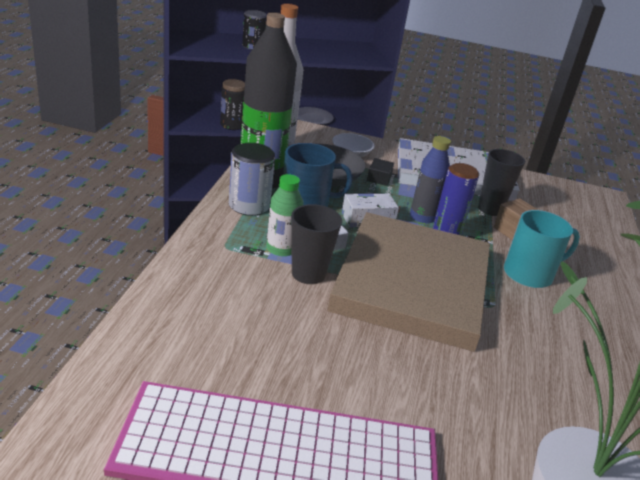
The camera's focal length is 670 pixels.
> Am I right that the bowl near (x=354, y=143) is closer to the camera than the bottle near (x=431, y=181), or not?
nope
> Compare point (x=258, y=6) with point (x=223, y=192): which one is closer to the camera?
point (x=223, y=192)
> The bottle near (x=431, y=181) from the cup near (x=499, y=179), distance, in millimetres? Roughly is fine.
145
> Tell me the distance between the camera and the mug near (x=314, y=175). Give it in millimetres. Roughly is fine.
1148
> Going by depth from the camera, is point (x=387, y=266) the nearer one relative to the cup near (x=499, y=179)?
yep
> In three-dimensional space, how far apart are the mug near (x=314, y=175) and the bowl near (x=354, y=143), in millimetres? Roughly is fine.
329
